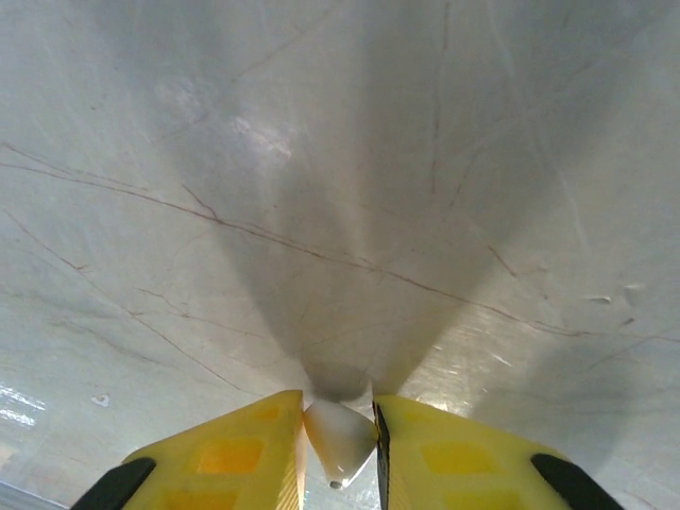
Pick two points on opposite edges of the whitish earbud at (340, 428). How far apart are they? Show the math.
Real size: about 1.5 cm
Opposite edges: (328, 402), (360, 472)
Size in pixels = sqrt((360 - 328)^2 + (472 - 402)^2) = 77 px
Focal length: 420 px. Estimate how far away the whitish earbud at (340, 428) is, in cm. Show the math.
Depth = focal length * real size / size in pixels = 420 * 1.5 / 77 = 8.2 cm
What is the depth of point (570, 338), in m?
0.067
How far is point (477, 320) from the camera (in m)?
0.069
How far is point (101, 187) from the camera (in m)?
0.069
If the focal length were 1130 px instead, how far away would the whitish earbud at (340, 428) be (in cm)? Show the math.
Depth = focal length * real size / size in pixels = 1130 * 1.5 / 77 = 22.0 cm
